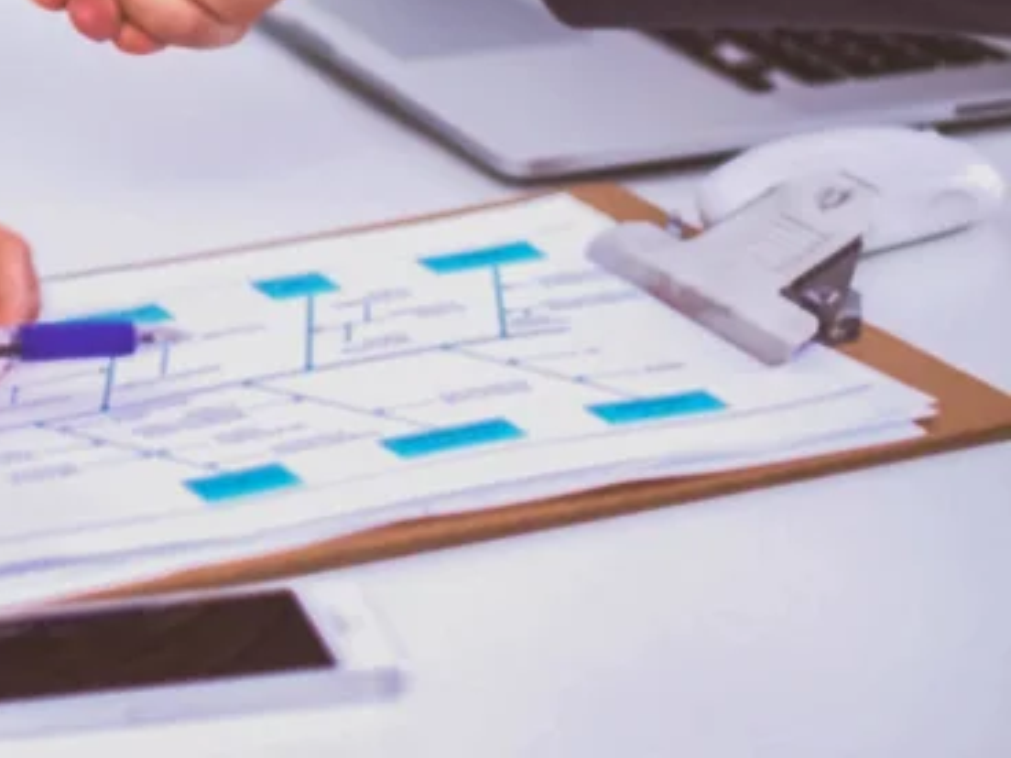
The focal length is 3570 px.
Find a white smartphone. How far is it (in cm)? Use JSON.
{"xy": [135, 665], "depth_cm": 80.6}
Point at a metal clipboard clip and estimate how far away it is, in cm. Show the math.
Location: (759, 267)
Edges: (597, 265), (861, 256)
Size in the image = sqrt((861 - 597)**2 + (265 - 256)**2) = 264 px
True size ~ 7.2 cm
Distance from the camera = focal length * true size / size in the image = 3570 * 7.2 / 264 = 97.4 cm
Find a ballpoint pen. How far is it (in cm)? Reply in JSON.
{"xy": [34, 341], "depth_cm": 94.3}
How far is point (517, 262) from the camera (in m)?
1.008
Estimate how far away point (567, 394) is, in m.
0.921
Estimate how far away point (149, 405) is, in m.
0.924
